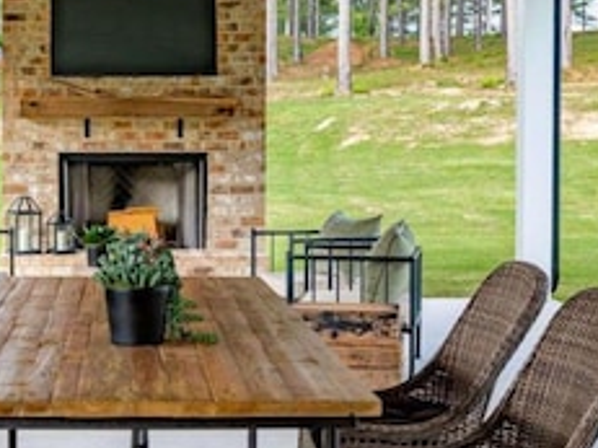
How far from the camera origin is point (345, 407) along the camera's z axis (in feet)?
8.08

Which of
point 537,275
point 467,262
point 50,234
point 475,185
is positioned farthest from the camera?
point 475,185

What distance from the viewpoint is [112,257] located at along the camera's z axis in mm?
2982

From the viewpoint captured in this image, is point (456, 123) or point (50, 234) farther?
point (456, 123)

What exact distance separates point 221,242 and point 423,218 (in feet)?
22.2

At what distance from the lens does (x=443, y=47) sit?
19.3 meters

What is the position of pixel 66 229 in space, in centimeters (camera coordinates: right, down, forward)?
(-169, 4, 788)

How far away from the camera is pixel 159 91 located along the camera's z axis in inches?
318

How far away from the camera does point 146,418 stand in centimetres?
241

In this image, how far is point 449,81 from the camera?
1778 centimetres

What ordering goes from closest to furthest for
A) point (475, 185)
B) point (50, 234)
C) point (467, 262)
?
1. point (50, 234)
2. point (467, 262)
3. point (475, 185)

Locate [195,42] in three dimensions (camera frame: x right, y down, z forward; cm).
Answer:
(-77, -135, 805)

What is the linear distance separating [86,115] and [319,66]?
11318 mm

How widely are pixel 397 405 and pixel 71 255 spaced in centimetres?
475

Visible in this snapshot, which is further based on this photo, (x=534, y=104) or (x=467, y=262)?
(x=467, y=262)

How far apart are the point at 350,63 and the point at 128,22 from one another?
10664 millimetres

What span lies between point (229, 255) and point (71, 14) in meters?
2.17

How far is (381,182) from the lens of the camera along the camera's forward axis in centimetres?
1551

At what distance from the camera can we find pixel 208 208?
27.1ft

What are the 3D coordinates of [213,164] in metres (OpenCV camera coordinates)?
(-0.64, -0.45, 8.23)

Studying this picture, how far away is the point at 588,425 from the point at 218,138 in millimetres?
5803

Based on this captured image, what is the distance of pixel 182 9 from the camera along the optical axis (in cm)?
802
